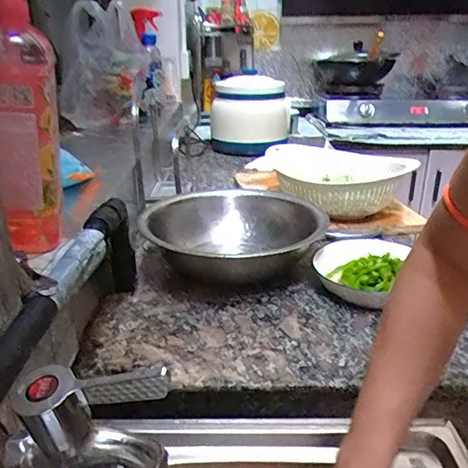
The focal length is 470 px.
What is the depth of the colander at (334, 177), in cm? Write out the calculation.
Endpoints: (246, 165), (400, 185)
True size: about 29.1 cm
Size in the image = sqrt((400 - 246)^2 + (185 - 165)^2) = 155 px
Depth = focal length * true size / size in the image = 470 * 29.1 / 155 = 88.2 cm
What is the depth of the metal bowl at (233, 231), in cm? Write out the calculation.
Endpoints: (138, 224), (329, 224)
True size: about 29.7 cm
Size in the image = 329 - 138 = 191 px
Depth = focal length * true size / size in the image = 470 * 29.7 / 191 = 73.1 cm
